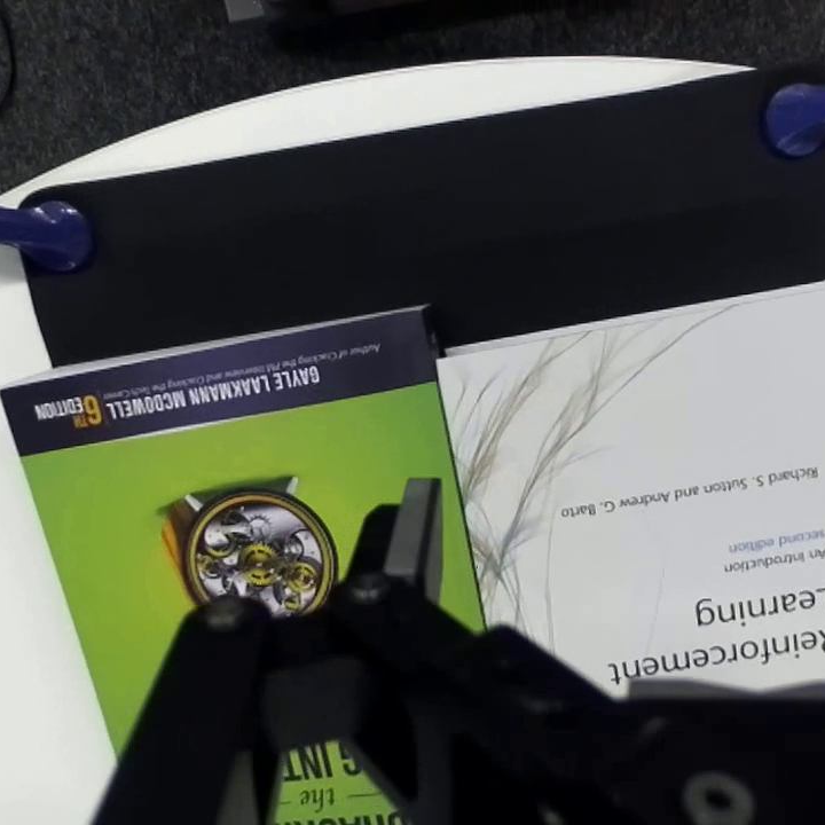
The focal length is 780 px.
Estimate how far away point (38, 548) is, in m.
0.385
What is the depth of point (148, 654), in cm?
33.8
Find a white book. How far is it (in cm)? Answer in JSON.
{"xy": [665, 433], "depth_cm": 32.7}
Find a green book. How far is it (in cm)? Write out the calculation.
Location: (217, 454)
Edge pixels: (56, 570), (448, 445)
Span in pixels = sqrt((448 - 56)^2 + (570 - 445)^2) = 411 px
Physical span ≈ 17.4 cm
Distance from the camera = focal length * physical span / span in pixels = 780 * 17.4 / 411 = 33.0 cm
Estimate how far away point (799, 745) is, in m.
0.082
